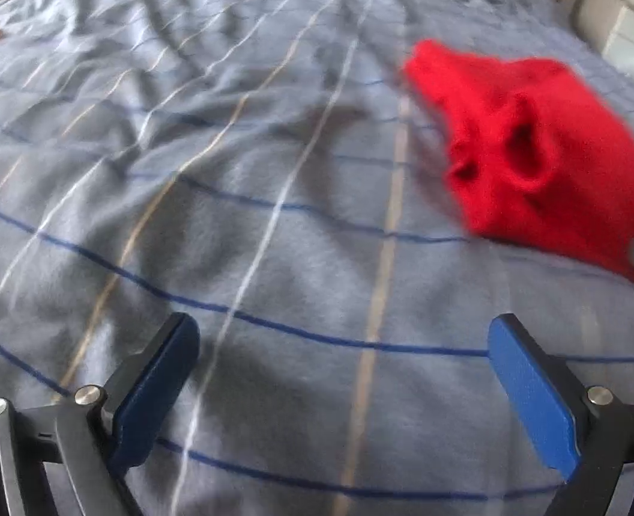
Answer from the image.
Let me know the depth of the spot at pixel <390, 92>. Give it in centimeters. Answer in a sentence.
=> Along the camera's viewing axis, the spot at pixel <390, 92> is 24.5 centimeters out.
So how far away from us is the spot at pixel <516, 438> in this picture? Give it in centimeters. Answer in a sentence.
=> The spot at pixel <516, 438> lies at roughly 10.5 centimeters from the camera.
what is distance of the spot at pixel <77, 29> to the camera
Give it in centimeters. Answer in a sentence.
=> The range from the camera to the spot at pixel <77, 29> is 26.9 centimeters.
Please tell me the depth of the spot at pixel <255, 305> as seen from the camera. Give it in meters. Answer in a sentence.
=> Looking through the camera, the spot at pixel <255, 305> is about 0.129 meters away.
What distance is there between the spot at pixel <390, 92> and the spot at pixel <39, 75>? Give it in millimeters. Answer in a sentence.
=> The distance from the spot at pixel <390, 92> to the spot at pixel <39, 75> is 280 millimeters.
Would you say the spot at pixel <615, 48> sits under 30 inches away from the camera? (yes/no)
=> No
